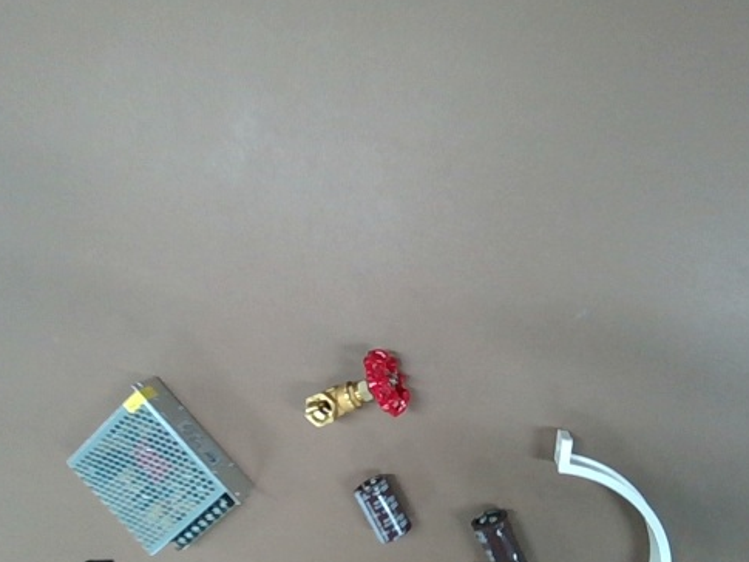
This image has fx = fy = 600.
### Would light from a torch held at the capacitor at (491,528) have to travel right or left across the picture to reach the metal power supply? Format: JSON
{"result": "left"}

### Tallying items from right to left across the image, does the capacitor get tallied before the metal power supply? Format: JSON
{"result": "yes"}

